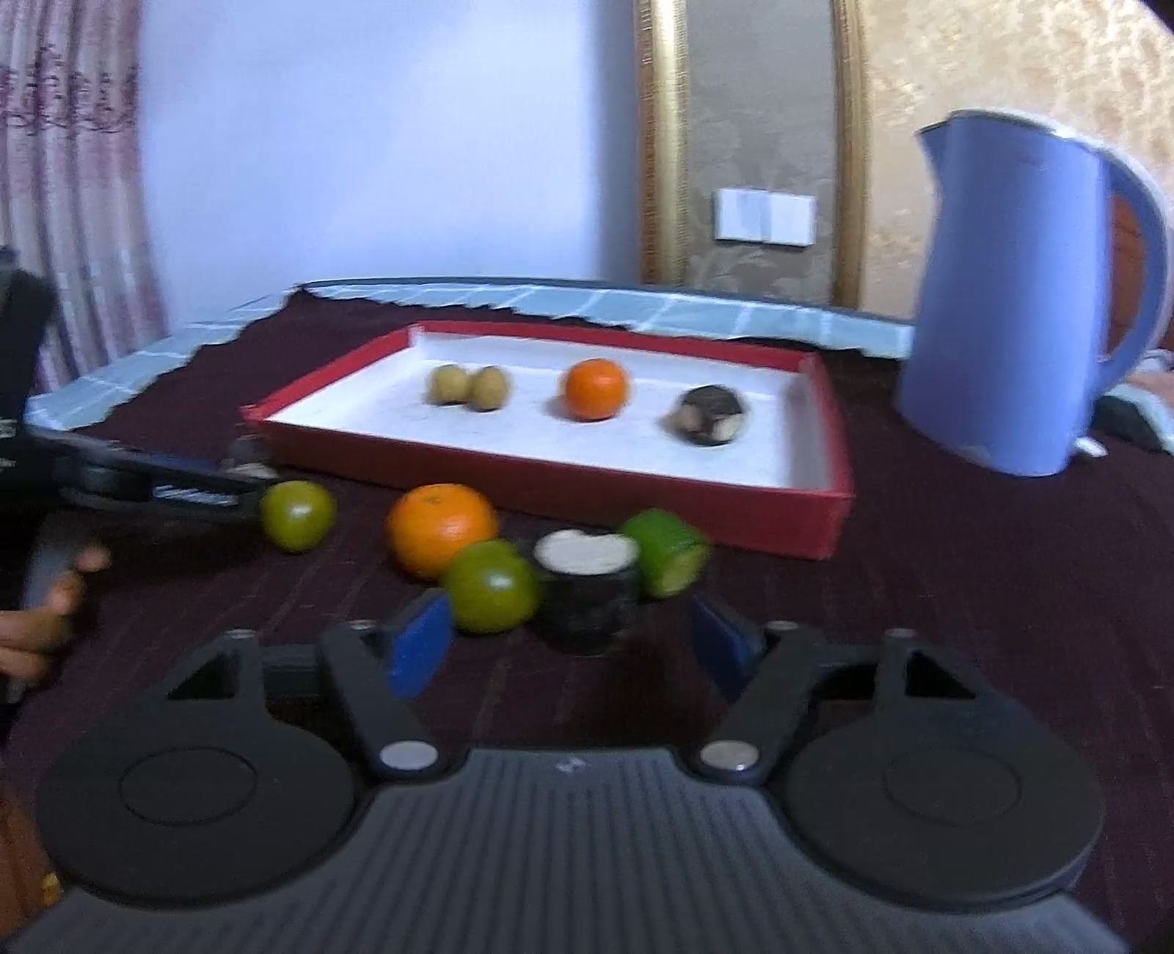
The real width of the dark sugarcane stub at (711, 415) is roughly four centimetres.
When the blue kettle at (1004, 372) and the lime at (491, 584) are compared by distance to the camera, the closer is the lime.
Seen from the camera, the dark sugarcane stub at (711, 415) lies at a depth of twenty-nine centimetres.
